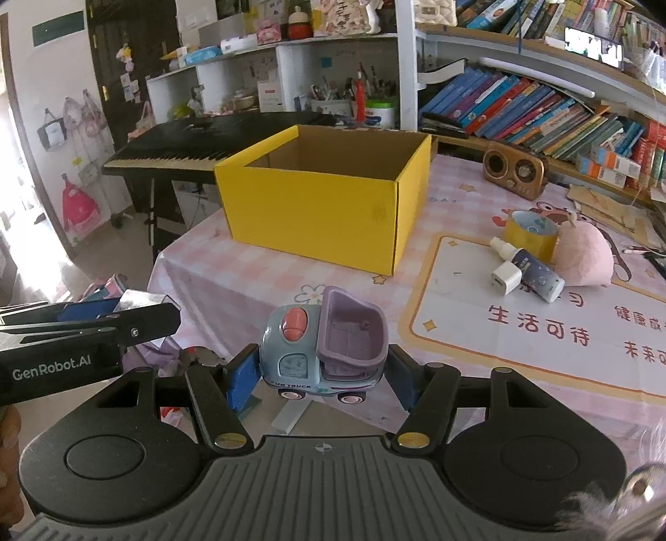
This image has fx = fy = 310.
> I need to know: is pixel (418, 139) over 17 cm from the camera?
yes
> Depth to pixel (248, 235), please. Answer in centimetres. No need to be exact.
41
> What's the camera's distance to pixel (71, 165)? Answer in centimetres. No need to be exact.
167
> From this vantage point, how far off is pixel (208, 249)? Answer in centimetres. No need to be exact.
42
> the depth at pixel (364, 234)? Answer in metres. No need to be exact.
0.33
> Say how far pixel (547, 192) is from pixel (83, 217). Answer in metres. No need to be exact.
2.69
